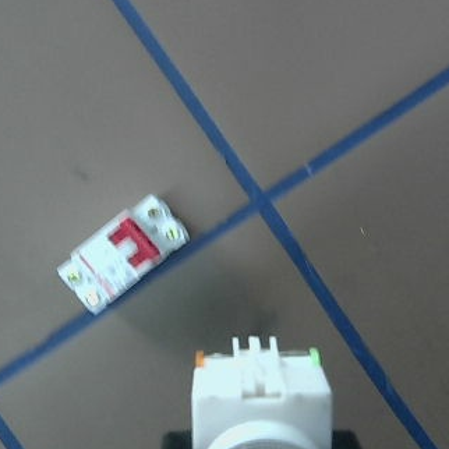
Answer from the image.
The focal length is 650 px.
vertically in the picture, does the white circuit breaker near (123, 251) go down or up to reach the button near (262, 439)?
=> down
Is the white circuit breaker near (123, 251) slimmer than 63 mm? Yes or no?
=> yes
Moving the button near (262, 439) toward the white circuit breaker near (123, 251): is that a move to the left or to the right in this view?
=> left
